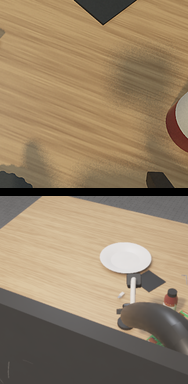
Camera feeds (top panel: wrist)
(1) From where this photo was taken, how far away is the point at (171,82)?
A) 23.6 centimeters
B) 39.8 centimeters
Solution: A)
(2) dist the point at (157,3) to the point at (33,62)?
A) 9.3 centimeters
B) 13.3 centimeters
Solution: B)
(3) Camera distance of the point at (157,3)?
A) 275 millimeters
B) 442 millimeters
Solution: A)
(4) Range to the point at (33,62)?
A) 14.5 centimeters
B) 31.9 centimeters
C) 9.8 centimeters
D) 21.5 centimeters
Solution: D)
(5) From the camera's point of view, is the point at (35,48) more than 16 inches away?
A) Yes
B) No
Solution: B)
